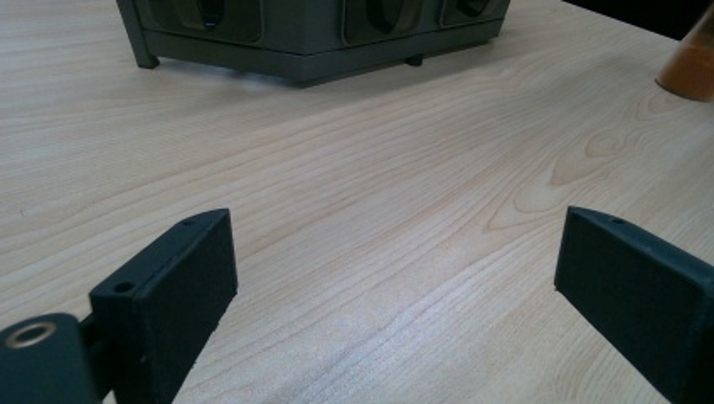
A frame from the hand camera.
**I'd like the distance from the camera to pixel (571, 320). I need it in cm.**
17.5 centimetres.

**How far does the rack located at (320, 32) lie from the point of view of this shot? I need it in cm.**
27.8 centimetres.

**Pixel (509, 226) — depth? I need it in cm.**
21.8 centimetres.

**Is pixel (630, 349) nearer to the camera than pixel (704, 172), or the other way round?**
Pixel (630, 349).

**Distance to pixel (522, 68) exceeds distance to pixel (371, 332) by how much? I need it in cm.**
23.4 centimetres.

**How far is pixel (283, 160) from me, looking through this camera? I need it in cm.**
24.0 centimetres.

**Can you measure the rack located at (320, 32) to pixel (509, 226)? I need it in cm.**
19.6 centimetres.

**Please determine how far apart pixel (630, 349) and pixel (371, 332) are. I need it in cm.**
10.0 centimetres.

